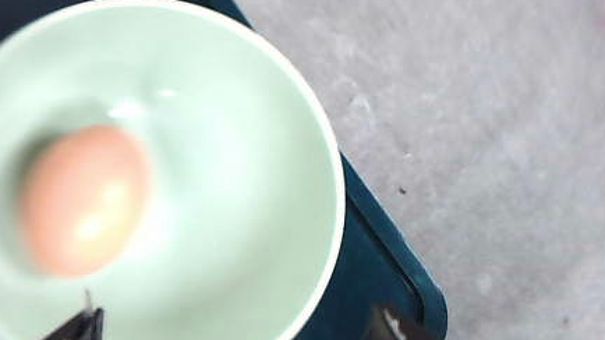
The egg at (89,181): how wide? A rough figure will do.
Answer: 5 centimetres.
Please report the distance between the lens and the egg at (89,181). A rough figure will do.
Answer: 24 centimetres.
